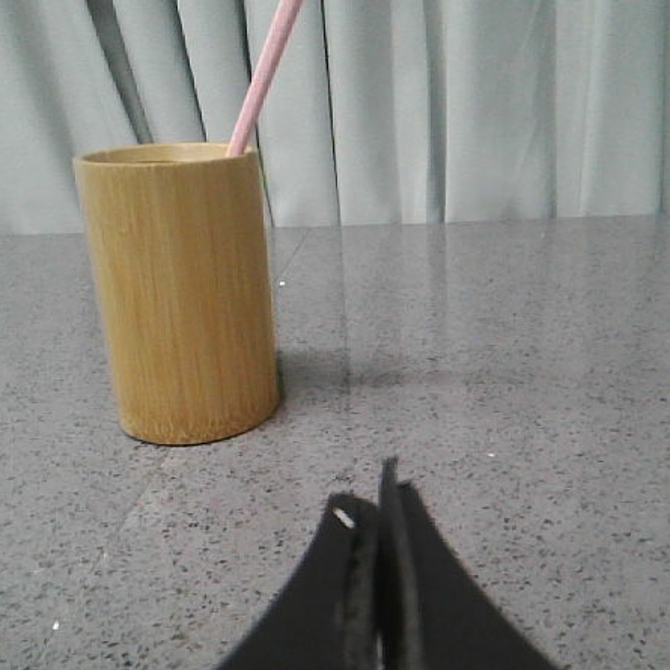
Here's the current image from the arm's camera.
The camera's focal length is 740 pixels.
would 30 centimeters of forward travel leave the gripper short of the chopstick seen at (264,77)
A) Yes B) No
B
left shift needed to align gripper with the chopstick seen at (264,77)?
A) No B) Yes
B
